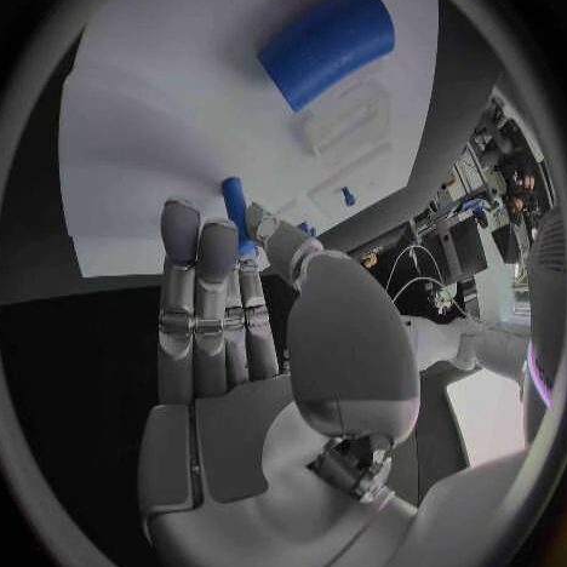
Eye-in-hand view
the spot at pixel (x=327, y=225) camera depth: 12.3 in
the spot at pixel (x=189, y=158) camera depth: 3.3 in
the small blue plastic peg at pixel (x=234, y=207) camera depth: 4.3 in
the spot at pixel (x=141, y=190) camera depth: 3.2 in
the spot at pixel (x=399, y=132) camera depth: 4.8 in
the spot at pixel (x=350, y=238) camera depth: 18.7 in
